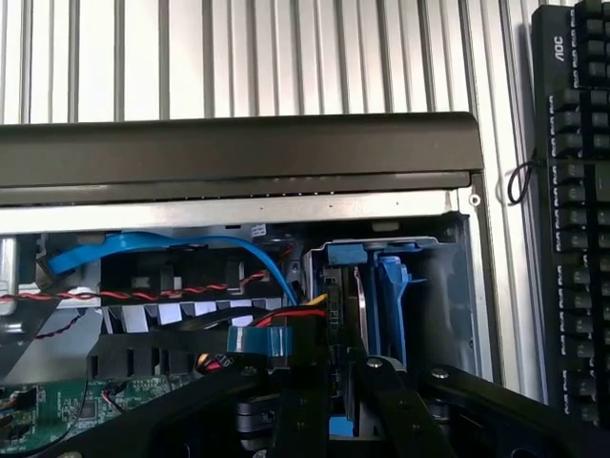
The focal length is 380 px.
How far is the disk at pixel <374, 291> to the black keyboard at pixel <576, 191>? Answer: My estimate is 222 millimeters.
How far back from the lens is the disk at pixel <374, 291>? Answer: Somewhere near 206 millimeters.
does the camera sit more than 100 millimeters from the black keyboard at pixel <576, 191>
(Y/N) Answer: Y.
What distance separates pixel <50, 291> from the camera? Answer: I'd say 183 millimeters.
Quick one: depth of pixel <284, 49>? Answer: Its depth is about 349 millimeters.
